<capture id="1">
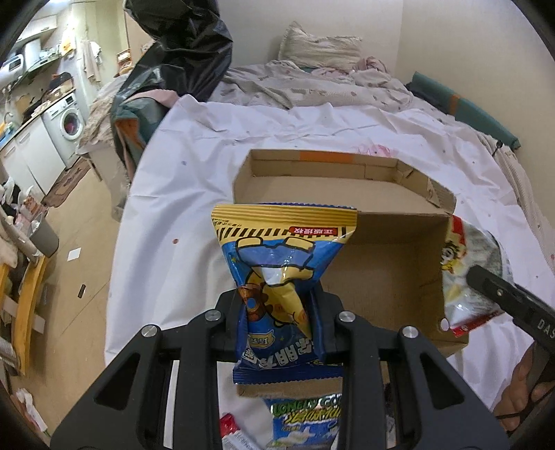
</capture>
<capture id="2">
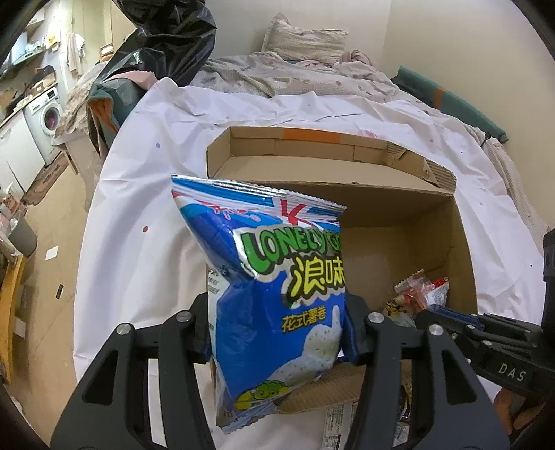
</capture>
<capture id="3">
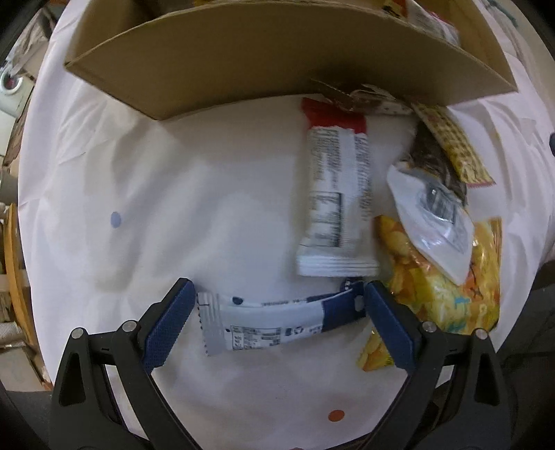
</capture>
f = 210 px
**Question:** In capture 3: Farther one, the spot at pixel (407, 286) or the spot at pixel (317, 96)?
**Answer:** the spot at pixel (317, 96)

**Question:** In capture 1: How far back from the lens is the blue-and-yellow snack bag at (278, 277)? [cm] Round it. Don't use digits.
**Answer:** eight centimetres

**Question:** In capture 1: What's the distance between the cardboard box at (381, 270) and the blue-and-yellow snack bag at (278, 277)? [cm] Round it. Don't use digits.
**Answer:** twenty-seven centimetres

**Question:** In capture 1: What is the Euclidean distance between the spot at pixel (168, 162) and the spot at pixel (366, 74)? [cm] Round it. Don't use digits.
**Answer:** one hundred ten centimetres

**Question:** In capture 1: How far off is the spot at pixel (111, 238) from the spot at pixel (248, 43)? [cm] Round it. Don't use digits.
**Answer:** one hundred fifty-one centimetres

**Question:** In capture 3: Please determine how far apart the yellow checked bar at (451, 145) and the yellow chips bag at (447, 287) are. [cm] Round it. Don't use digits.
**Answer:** nine centimetres

